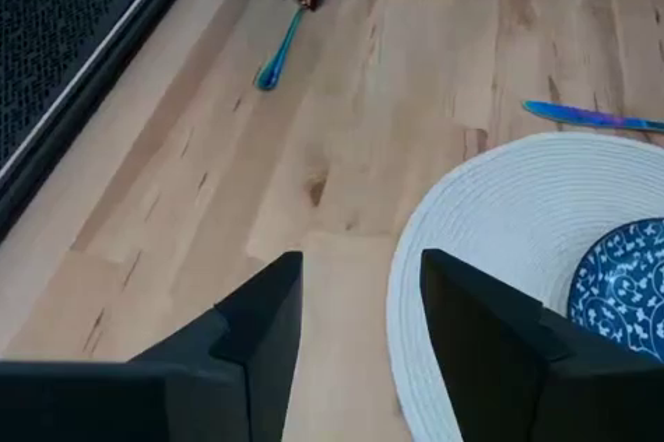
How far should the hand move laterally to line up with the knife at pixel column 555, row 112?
Right 21.2 cm
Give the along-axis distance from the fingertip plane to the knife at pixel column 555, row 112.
34.2 cm
